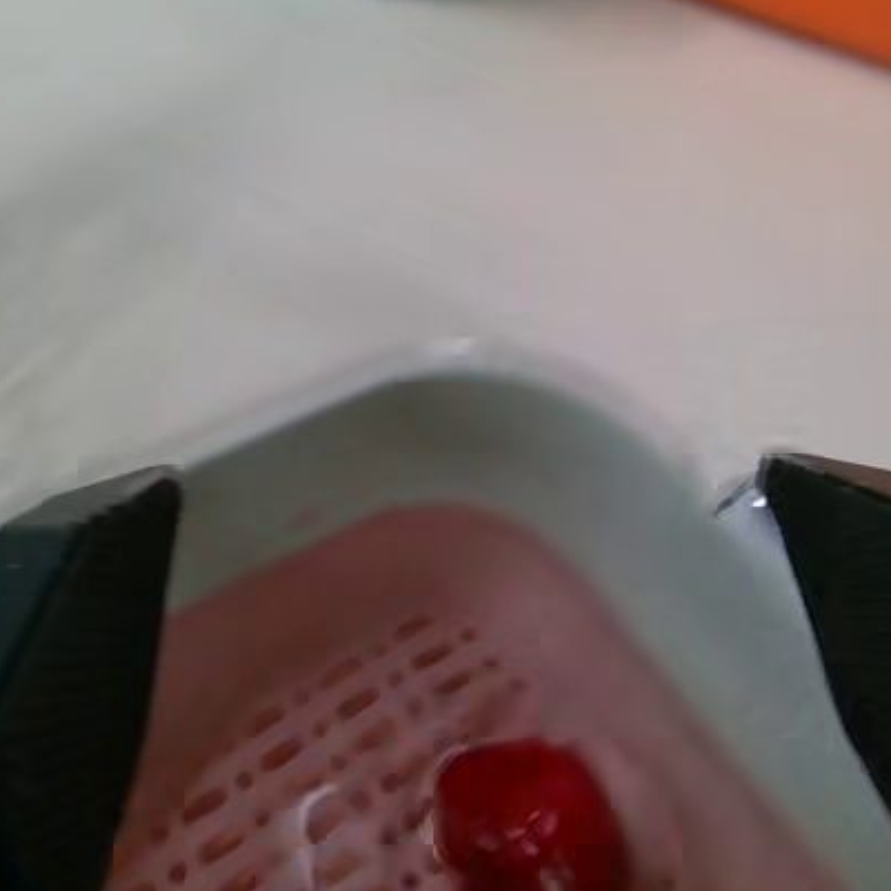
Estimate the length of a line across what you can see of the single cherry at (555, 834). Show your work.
Actual size ≈ 2.9 cm
Edge pixels: (465, 886), (608, 805)
Apparent size = √((608 − 465)² + (886 − 805)²) = 164 px
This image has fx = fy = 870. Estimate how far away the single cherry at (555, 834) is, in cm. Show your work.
Distance from the camera = focal length × actual size / apparent size = 870 × 2.9 / 164 = 15.4 cm
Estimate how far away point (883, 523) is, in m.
0.076
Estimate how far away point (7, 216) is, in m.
0.283
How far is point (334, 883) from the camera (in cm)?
15.4
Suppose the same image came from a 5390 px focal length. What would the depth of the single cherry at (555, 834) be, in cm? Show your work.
Distance from the camera = focal length × actual size / apparent size = 5390 × 2.9 / 164 = 95.3 cm
